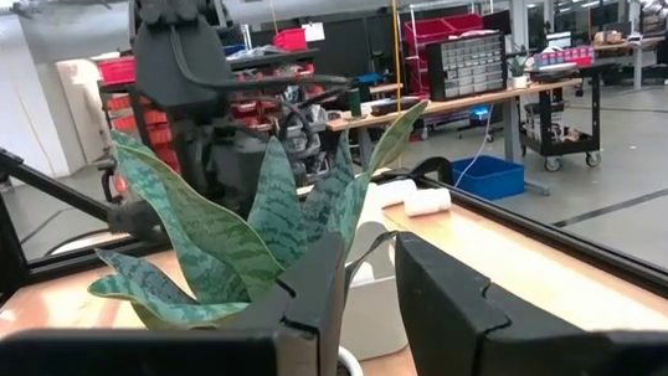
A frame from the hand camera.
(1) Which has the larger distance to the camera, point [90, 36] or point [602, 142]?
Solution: Point [90, 36].
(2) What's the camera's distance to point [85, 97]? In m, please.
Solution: 4.87 meters.
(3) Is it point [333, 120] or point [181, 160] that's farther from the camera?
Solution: Point [333, 120].
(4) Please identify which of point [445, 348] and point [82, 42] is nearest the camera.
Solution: Point [445, 348].
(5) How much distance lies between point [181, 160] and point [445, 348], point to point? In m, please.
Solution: 0.32 meters.
